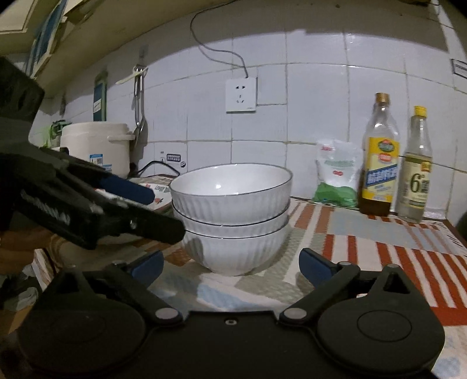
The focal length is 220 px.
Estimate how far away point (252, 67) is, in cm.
48.9
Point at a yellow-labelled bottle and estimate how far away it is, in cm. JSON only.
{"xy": [381, 134], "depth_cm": 34.4}
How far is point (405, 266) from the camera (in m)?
0.20
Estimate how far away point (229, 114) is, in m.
0.56
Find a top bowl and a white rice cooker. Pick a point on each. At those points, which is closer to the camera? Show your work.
Top bowl: at (201, 198), depth ≈ 16.1 cm
White rice cooker: at (99, 142), depth ≈ 56.5 cm
Depths: 16.1 < 56.5
Answer: top bowl
